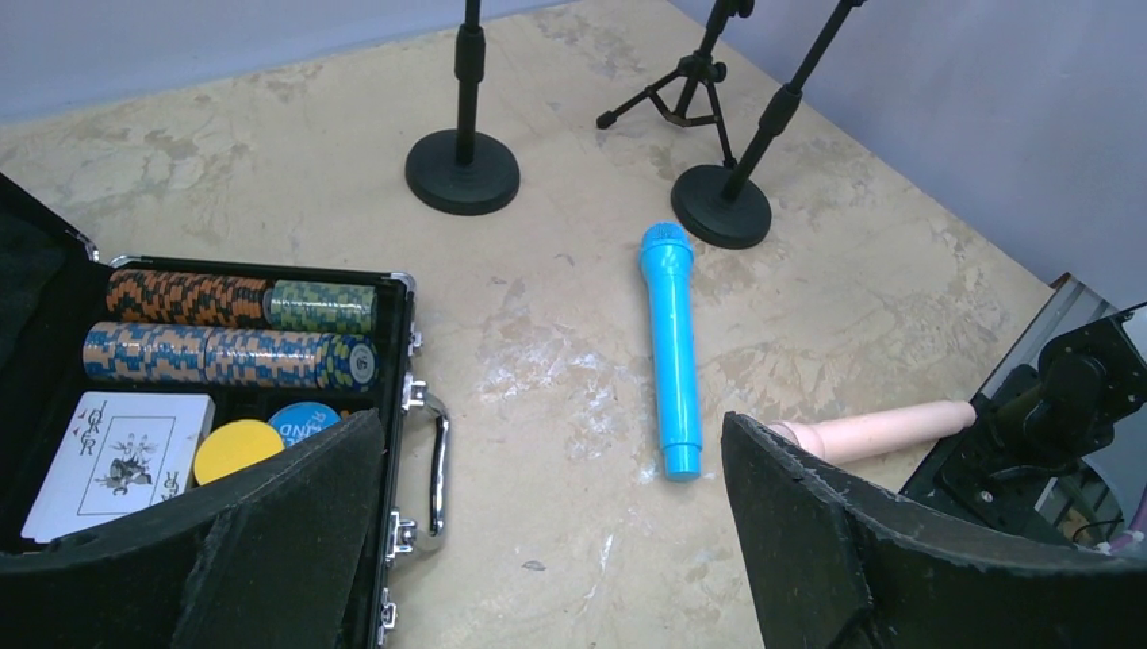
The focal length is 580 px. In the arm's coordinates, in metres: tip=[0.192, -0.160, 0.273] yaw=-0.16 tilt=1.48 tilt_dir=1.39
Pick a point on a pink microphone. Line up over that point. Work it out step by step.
Pink microphone: at (846, 440)
Going straight down, the gripper lands at: (485, 620)
Offset right in the picture ≈ 0.259 m
Offset up in the picture ≈ 0.127 m
Picture right, in the arm's axes = (cos(yaw), sin(yaw)) = (cos(-0.16), sin(-0.16)) = (0.987, -0.159)
Picture up, in the arm's axes = (-sin(yaw), cos(yaw)) = (0.159, 0.987)
Move = offset right · picture right + offset up · picture up = 0.259 · (0.987, -0.159) + 0.127 · (0.159, 0.987) = (0.276, 0.084) m
Target = tip + move = (0.192, -0.160) + (0.276, 0.084) = (0.468, -0.076) m
Length of the move = √(0.276² + 0.084²) = 0.288 m
Lined up before the move (within 0.02 m)? 0.288 ≥ 0.02, so no
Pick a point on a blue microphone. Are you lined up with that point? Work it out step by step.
Blue microphone: at (667, 250)
Going straight down, the gripper lands at: (485, 620)
Offset right in the picture ≈ 0.127 m
Offset up in the picture ≈ 0.290 m
Picture right, in the arm's axes = (cos(yaw), sin(yaw)) = (cos(-0.16), sin(-0.16)) = (0.987, -0.159)
Picture up, in the arm's axes = (-sin(yaw), cos(yaw)) = (0.159, 0.987)
Move = offset right · picture right + offset up · picture up = 0.127 · (0.987, -0.159) + 0.290 · (0.159, 0.987) = (0.171, 0.266) m
Target = tip + move = (0.192, -0.160) + (0.171, 0.266) = (0.363, 0.106) m
Length of the move = √(0.171² + 0.266²) = 0.316 m
Lined up (within 0.02 m)? 0.316 ≥ 0.02, so no
